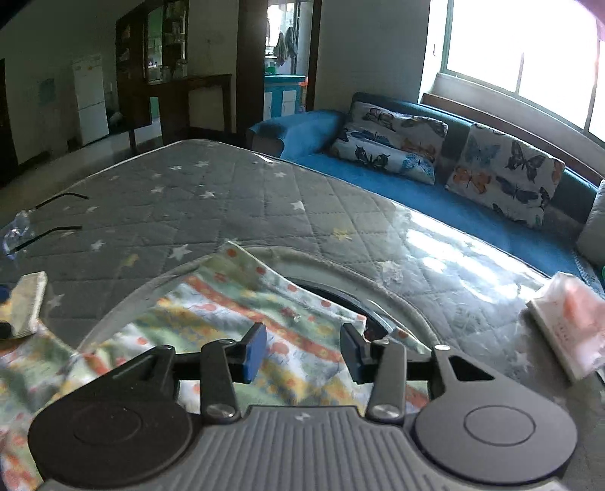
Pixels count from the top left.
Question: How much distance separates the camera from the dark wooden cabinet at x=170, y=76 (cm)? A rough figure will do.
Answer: Approx. 224 cm.

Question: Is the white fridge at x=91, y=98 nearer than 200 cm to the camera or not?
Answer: No.

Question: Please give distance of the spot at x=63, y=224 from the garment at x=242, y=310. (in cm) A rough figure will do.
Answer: Approx. 36 cm.

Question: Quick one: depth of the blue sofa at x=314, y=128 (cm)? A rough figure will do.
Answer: Approx. 144 cm.

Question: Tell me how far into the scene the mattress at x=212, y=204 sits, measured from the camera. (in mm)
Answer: Approx. 382 mm.

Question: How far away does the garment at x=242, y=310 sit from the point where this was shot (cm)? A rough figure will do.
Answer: Approx. 24 cm.

